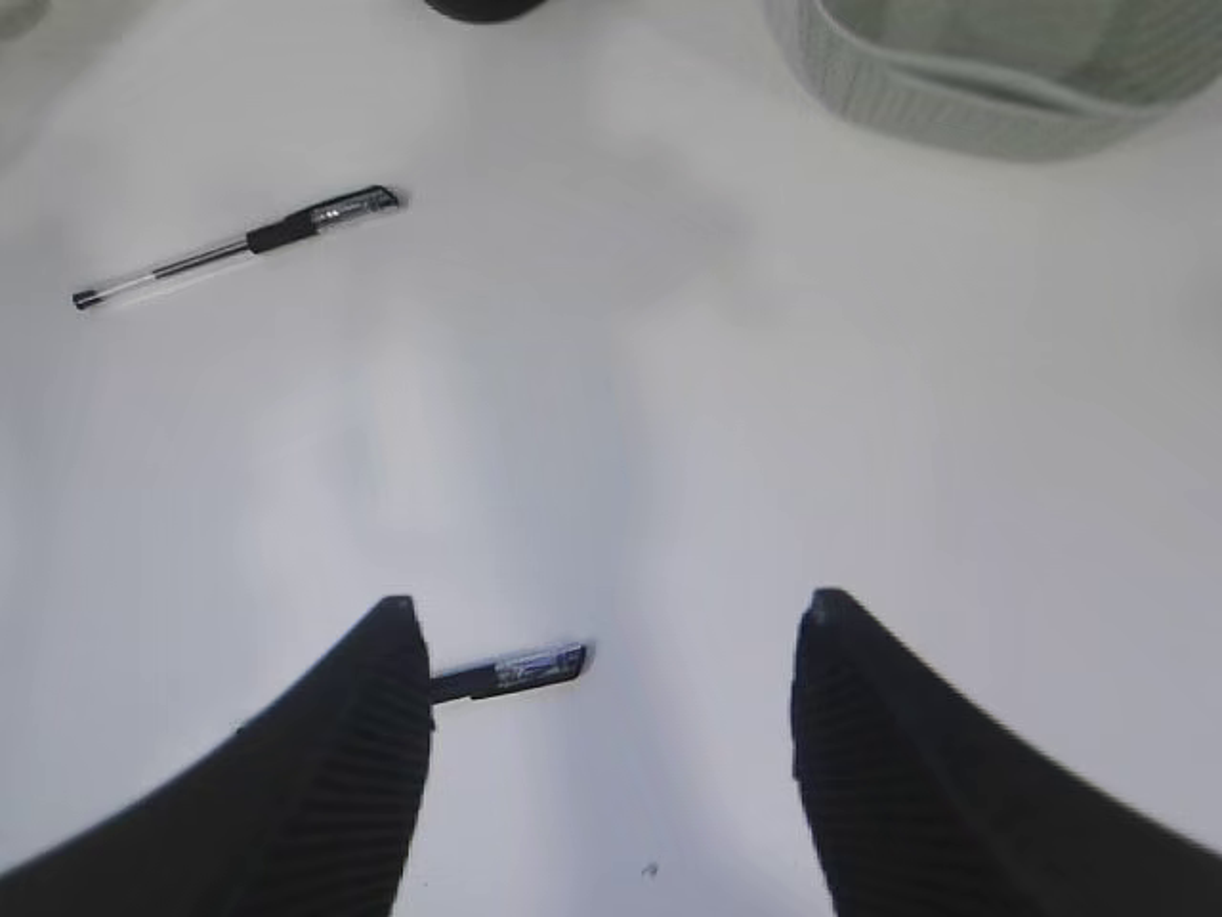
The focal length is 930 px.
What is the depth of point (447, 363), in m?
0.41
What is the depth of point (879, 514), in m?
0.39
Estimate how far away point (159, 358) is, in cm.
41.9
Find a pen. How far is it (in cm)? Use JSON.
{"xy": [340, 211], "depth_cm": 41.4}
